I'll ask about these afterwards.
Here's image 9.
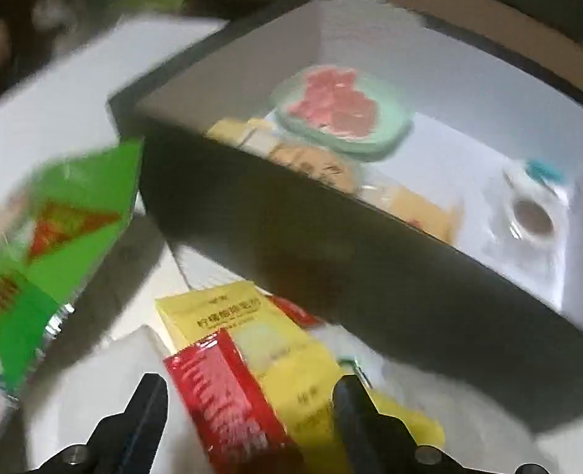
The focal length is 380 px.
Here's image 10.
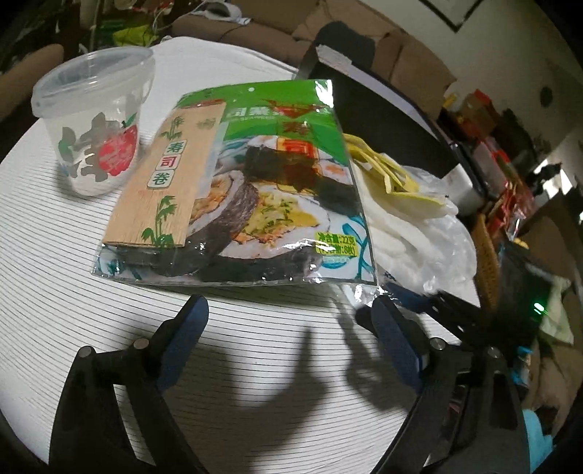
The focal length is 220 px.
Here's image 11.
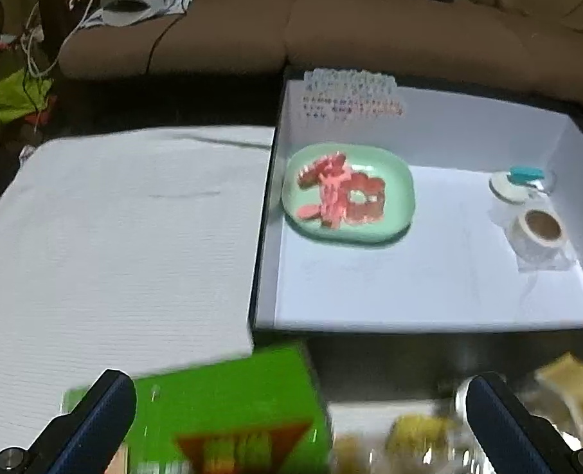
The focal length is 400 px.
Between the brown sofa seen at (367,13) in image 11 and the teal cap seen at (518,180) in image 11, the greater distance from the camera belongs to the brown sofa.
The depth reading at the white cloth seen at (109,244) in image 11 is 36.5 cm.
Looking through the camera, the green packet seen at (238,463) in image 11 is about 18.7 cm away.
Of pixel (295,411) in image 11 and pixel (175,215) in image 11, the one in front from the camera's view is pixel (295,411) in image 11.
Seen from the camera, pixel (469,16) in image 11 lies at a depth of 93.3 cm.
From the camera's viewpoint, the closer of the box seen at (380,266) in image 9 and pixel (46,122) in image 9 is the box seen at (380,266) in image 9.
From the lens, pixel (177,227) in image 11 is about 37.9 cm away.
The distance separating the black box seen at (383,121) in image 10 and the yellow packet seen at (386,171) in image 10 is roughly 11.1 cm.
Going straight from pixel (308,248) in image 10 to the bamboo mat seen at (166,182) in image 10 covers 12.9 cm.
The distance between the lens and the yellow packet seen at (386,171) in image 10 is 24.7 cm.
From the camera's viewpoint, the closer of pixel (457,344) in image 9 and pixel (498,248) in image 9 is pixel (457,344) in image 9.
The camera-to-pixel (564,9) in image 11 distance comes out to 100.2 cm.
